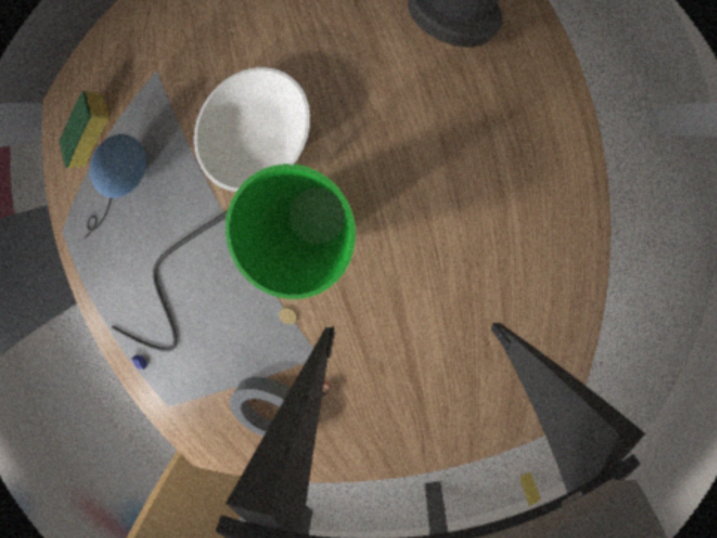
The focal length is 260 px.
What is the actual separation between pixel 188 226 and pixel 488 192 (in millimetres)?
300

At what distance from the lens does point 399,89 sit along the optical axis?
18.1cm

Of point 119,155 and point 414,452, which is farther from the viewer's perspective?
point 414,452

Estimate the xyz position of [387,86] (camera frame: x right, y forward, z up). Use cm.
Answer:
(2.5, 18.1, 15.5)

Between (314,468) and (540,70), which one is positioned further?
(314,468)

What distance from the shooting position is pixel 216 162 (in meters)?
0.20

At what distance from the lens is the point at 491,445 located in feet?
1.06

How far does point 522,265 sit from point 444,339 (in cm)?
11.3

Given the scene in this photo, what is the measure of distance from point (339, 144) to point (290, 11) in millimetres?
160

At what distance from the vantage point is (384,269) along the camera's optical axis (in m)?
0.23

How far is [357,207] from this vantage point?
21.7cm

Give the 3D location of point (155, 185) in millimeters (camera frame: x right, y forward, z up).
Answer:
(-228, 216, 94)

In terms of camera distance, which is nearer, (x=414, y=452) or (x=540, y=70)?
(x=540, y=70)

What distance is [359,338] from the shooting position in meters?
0.26

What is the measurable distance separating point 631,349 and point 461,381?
2461 millimetres

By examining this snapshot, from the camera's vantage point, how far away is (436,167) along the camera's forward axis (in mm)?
202

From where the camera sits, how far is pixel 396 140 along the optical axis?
196mm
